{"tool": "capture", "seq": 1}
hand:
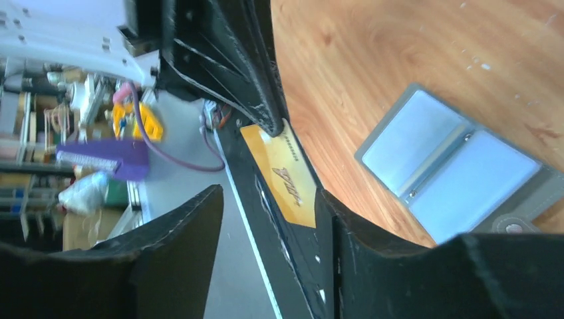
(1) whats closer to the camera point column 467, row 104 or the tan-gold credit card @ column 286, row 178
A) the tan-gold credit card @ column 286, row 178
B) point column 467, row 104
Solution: A) the tan-gold credit card @ column 286, row 178
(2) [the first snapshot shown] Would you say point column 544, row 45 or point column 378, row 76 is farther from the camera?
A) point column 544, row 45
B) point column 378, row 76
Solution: B) point column 378, row 76
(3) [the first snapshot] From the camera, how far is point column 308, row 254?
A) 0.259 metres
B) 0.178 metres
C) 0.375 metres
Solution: C) 0.375 metres
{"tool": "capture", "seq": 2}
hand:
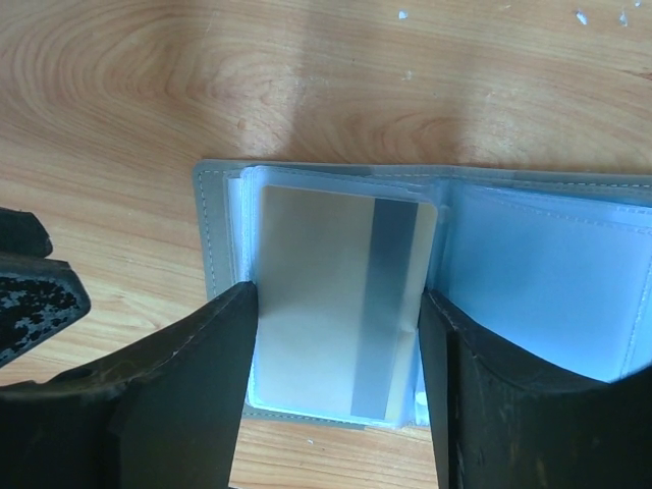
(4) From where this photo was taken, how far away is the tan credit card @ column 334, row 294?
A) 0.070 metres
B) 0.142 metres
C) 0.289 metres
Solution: B) 0.142 metres
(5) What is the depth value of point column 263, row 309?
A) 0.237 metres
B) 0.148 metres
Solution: B) 0.148 metres
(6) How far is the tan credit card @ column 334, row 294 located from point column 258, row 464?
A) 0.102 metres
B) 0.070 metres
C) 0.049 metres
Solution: A) 0.102 metres
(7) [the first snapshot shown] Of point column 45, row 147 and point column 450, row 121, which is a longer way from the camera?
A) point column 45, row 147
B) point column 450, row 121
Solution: A) point column 45, row 147
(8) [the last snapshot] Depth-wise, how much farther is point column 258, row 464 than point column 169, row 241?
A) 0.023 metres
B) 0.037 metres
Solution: B) 0.037 metres
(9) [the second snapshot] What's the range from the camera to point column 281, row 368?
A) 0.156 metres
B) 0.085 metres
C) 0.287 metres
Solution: A) 0.156 metres
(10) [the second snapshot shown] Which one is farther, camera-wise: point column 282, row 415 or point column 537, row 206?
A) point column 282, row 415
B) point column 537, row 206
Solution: A) point column 282, row 415
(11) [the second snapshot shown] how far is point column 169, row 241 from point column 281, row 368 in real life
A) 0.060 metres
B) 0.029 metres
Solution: A) 0.060 metres
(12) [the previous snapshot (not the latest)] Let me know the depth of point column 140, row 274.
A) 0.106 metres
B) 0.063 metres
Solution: B) 0.063 metres
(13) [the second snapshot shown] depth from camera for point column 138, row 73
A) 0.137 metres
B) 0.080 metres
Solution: A) 0.137 metres
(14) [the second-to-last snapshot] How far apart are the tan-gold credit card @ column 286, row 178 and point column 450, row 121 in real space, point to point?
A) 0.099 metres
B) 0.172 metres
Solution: B) 0.172 metres
